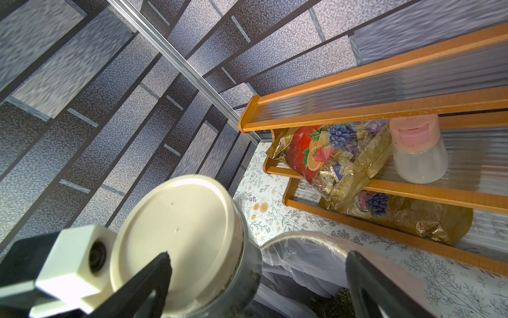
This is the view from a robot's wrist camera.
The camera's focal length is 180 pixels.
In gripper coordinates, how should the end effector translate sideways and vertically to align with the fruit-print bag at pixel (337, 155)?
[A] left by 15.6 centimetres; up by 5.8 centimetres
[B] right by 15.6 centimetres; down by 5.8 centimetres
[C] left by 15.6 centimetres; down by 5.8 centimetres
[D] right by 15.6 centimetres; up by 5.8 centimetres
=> B
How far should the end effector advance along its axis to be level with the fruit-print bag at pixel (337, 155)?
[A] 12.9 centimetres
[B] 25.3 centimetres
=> B
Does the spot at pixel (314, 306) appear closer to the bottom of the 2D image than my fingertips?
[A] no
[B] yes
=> B
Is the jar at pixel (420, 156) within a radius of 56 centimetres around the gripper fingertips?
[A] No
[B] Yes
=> B
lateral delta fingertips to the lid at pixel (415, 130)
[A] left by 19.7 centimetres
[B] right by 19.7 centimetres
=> B
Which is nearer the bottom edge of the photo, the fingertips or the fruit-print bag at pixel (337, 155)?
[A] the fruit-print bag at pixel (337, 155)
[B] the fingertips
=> B
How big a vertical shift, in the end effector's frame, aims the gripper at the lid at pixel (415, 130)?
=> up by 2.0 centimetres
